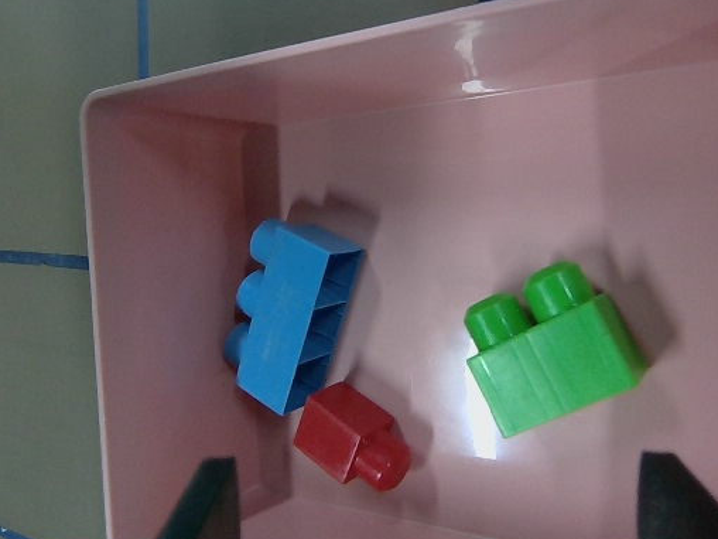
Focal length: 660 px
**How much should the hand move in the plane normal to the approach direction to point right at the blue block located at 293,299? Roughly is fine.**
Left 6 centimetres, up 0 centimetres

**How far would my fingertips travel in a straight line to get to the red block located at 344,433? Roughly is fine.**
18 centimetres

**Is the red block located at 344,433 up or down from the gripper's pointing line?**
Down

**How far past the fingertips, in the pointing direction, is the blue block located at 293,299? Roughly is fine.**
18 centimetres

